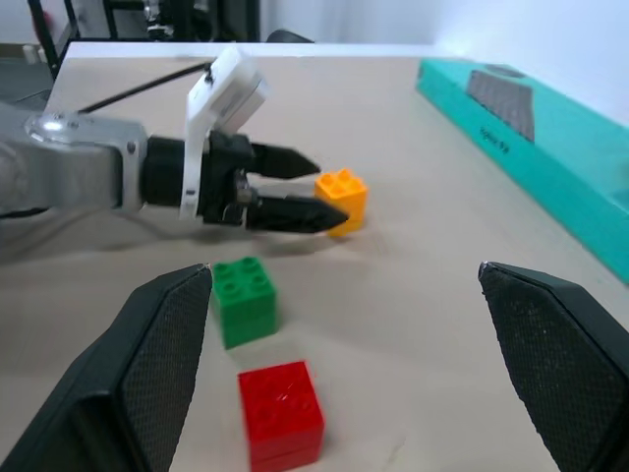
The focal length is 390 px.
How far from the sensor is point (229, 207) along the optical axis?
0.846ft

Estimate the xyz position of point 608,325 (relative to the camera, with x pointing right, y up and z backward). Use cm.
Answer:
(5.1, -1.5, -6.6)

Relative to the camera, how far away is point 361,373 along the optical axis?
21.2 cm

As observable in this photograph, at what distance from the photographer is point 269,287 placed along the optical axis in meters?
0.21

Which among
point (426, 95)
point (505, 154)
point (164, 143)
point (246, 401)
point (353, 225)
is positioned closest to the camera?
point (246, 401)

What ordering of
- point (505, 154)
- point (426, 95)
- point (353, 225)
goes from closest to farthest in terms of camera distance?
point (353, 225)
point (505, 154)
point (426, 95)

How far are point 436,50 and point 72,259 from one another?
0.88m

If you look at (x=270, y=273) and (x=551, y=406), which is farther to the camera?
(x=270, y=273)

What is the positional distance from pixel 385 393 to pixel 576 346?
0.492 ft

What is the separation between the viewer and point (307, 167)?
34.4 centimetres

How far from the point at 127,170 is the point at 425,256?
21.5cm

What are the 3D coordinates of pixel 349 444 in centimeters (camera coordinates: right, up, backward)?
(1.8, -9.8, -18.1)

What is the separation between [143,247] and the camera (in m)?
0.27

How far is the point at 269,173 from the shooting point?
13.04 inches

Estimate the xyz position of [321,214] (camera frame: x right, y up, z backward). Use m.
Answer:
(0.008, 0.015, -0.280)

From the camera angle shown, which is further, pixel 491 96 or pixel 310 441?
pixel 491 96

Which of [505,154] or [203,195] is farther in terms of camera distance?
[505,154]

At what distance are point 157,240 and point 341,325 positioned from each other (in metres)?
0.15

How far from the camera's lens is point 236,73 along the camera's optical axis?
0.24 m

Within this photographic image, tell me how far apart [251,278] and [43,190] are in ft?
0.44

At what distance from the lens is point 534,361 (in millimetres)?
78

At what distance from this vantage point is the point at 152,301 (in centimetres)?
7.4

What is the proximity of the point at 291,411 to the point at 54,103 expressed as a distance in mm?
470
